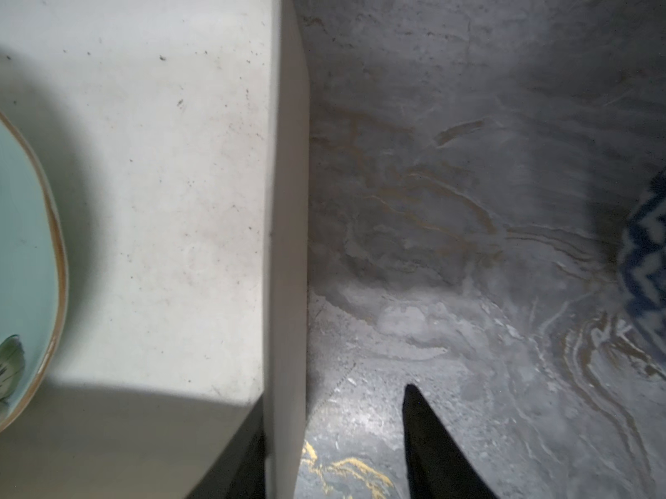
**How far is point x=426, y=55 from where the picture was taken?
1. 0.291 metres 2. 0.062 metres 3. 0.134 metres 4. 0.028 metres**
3.

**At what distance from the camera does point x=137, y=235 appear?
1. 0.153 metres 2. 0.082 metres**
1.

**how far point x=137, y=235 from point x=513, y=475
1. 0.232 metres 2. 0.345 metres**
1.

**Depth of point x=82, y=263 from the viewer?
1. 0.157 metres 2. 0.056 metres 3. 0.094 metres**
1.

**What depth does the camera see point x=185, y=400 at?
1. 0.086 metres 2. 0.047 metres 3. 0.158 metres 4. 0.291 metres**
3.

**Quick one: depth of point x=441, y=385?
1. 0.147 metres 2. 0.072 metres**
1.

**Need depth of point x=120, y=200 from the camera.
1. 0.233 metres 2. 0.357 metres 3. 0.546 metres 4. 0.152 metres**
4.

